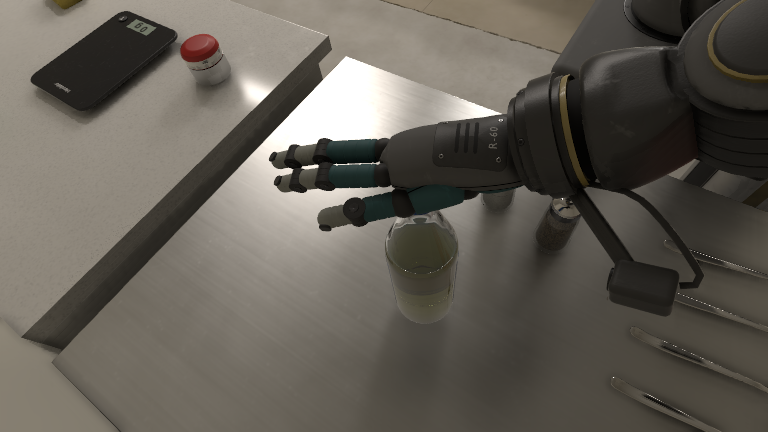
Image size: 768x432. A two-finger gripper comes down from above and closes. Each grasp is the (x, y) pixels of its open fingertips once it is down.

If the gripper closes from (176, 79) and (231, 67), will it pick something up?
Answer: No

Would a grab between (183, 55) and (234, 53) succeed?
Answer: Yes

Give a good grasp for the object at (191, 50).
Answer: [[182, 71], [229, 50]]

